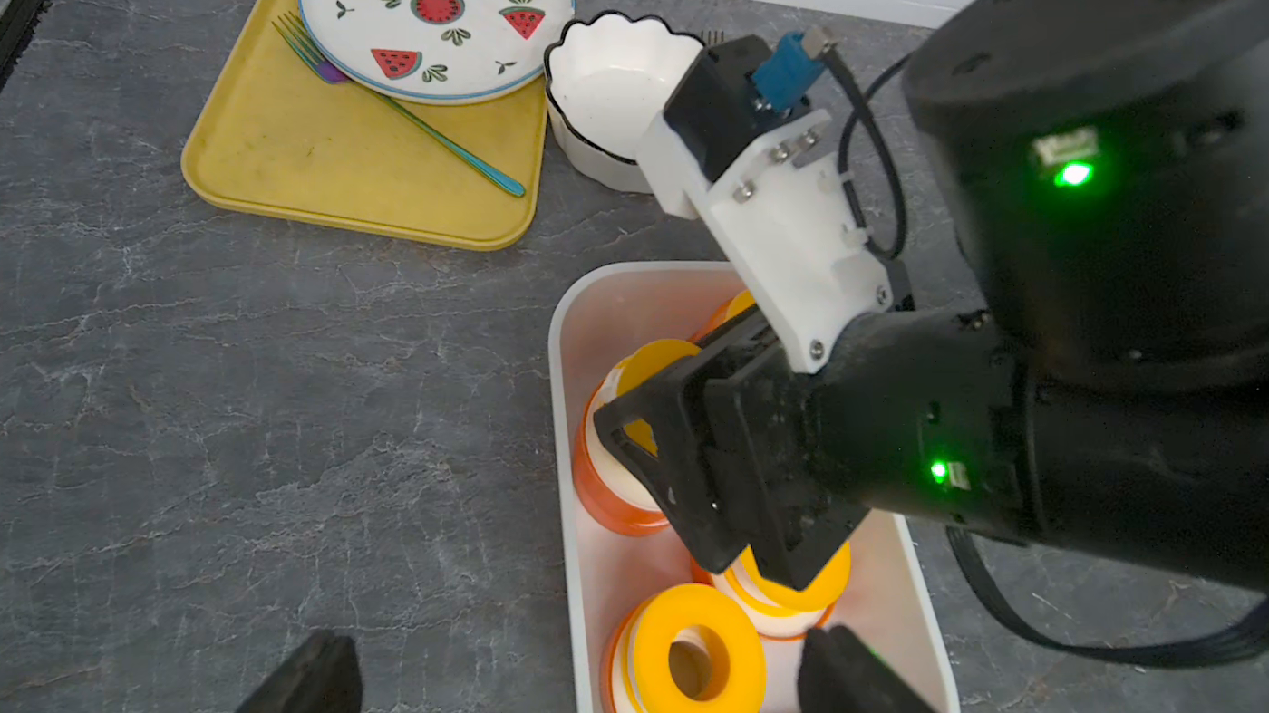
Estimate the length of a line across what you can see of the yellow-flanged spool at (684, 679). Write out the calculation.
Physical size ≈ 6.9 cm
Opposite edges: (605, 656), (763, 703)
Apparent size = √((763 - 605)² + (703 - 656)²) = 165 px
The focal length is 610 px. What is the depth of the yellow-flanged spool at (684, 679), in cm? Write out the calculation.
Depth = focal length × physical size / apparent size = 610 × 6.9 / 165 = 25.5 cm
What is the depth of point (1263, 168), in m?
0.08
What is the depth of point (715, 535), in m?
0.20
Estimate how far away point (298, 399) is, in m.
0.34
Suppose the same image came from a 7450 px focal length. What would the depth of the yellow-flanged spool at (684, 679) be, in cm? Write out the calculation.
Depth = focal length × physical size / apparent size = 7450 × 6.9 / 165 = 311.5 cm
